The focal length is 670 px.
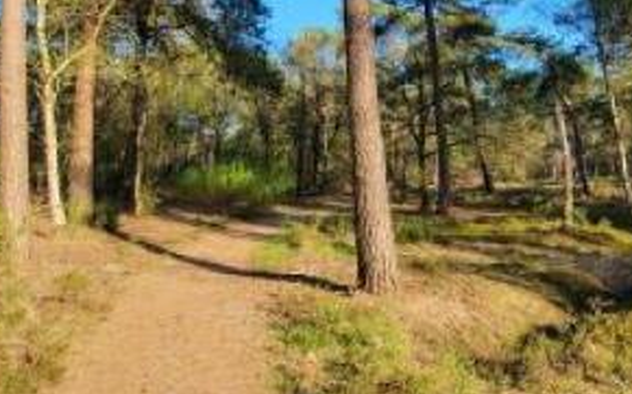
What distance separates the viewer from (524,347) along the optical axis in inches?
266

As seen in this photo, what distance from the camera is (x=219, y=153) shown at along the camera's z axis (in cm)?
3649

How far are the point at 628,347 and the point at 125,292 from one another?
218 inches

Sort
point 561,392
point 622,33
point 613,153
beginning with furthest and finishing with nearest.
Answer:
1. point 613,153
2. point 622,33
3. point 561,392

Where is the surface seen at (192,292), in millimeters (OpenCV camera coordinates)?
(-1423, 1100, 8331)

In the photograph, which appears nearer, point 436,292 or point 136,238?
point 436,292

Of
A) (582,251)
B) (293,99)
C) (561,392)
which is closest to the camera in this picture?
(561,392)

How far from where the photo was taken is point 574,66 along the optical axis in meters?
17.1

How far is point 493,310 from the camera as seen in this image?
780 centimetres

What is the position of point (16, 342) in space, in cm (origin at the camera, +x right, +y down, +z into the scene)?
(-246, 118, 605)

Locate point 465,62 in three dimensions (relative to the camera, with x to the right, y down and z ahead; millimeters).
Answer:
(5353, -4834, 23029)

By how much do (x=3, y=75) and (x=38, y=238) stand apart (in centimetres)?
318

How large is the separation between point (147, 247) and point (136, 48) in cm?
564

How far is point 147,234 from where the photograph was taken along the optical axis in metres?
12.9

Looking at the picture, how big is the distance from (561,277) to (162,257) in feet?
19.6

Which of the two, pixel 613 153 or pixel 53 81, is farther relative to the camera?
pixel 613 153

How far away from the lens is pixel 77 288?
313 inches

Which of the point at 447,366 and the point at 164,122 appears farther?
the point at 164,122

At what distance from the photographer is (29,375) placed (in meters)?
5.58

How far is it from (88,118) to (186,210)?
14.2ft

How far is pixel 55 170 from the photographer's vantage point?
1204cm

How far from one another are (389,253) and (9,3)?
18.6ft

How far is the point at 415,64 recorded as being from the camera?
25190 mm
